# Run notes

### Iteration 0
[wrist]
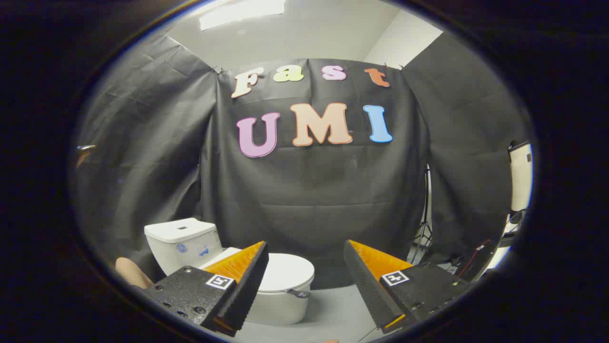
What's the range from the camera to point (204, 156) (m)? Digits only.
0.712

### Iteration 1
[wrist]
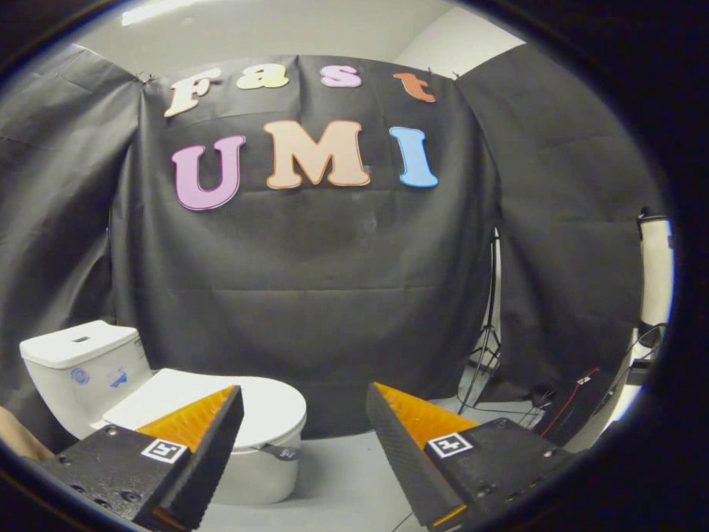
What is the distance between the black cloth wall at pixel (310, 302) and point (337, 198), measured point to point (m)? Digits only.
0.359
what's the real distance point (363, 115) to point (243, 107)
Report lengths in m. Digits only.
0.424
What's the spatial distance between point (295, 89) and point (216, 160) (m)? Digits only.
0.439
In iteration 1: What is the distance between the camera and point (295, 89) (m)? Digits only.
0.671

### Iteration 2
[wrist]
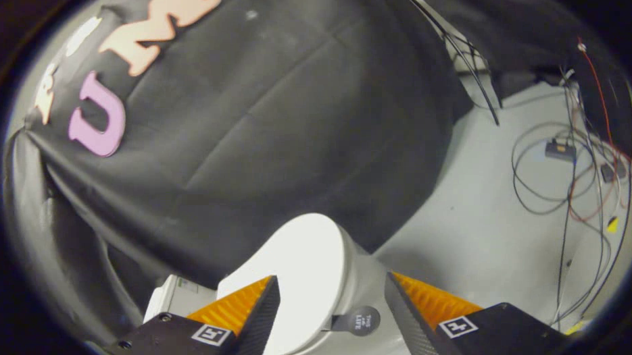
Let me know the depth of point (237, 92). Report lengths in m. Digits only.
0.424
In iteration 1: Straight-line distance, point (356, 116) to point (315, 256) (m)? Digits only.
0.594

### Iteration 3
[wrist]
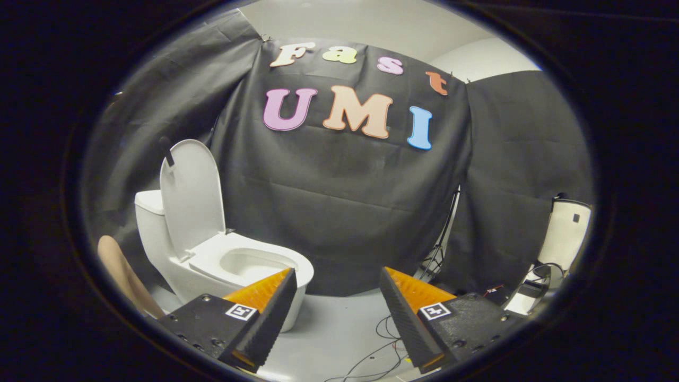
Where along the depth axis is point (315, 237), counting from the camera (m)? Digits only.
0.792
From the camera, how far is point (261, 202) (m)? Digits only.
0.743
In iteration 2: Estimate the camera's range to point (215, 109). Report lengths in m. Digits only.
0.427
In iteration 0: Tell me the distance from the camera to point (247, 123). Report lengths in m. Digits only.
0.768
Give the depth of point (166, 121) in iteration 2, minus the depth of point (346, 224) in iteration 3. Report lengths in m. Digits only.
-0.393
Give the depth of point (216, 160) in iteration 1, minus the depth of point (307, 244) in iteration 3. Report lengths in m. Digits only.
-0.177
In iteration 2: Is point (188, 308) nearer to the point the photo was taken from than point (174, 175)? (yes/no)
Yes
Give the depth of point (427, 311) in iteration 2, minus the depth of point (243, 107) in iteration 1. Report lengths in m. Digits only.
-0.545
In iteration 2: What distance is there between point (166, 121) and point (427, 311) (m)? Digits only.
0.581
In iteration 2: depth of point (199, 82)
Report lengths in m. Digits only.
0.397
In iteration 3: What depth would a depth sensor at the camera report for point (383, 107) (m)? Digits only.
0.761
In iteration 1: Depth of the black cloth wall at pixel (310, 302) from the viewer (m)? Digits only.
0.696
